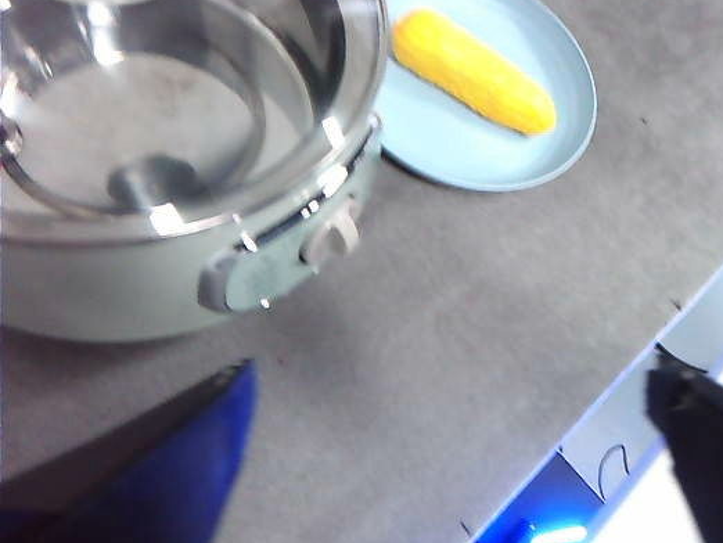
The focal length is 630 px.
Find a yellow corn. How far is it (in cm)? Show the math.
Position in the image: (471, 71)
Endpoints: (397, 22), (553, 127)
Apparent size = √((553 - 397)² + (127 - 22)²) = 188 px
True size ≈ 13.5 cm
Depth = focal length × true size / apparent size = 630 × 13.5 / 188 = 45.2 cm
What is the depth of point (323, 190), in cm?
27.7
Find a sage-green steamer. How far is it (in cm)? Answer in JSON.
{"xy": [126, 283], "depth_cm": 25.1}
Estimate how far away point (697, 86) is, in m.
0.550
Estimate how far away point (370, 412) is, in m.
0.362
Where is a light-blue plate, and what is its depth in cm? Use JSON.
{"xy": [457, 146], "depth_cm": 44.9}
